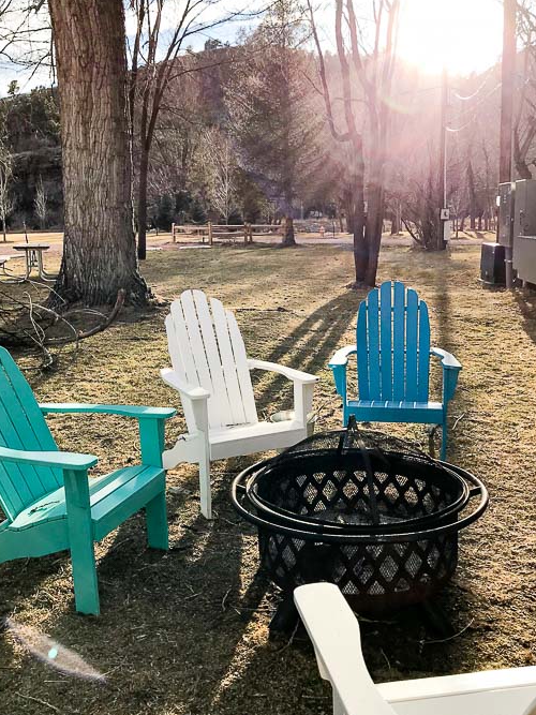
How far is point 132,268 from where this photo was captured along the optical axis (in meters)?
9.00

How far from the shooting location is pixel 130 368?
20.8ft

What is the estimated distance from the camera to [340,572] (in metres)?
2.32

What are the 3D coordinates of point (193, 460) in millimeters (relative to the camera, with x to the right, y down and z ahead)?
(-353, 486, 3283)

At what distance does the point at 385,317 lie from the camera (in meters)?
4.31

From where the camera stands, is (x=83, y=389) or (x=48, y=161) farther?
(x=48, y=161)

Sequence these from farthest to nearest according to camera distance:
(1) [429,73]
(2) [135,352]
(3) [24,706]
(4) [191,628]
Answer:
(1) [429,73]
(2) [135,352]
(4) [191,628]
(3) [24,706]

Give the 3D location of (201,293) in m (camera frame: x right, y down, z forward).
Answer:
(-0.40, -0.39, 4.12)

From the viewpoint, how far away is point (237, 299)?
426 inches

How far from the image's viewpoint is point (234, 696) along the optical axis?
7.05 feet

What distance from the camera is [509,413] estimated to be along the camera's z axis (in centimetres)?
491

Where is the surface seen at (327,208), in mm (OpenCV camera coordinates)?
(3866, -9704, 44875)

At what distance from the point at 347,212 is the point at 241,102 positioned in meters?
6.84

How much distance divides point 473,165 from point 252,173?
16.2 metres

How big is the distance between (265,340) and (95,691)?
17.9ft

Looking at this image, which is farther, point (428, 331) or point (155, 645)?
point (428, 331)

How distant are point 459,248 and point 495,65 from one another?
6.21 metres

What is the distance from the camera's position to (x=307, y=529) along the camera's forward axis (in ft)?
7.23

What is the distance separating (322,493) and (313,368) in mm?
3522

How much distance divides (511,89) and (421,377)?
11.2 meters

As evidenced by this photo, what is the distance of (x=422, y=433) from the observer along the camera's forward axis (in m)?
4.58

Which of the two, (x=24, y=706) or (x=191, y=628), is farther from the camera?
(x=191, y=628)

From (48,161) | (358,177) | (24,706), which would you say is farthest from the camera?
(48,161)
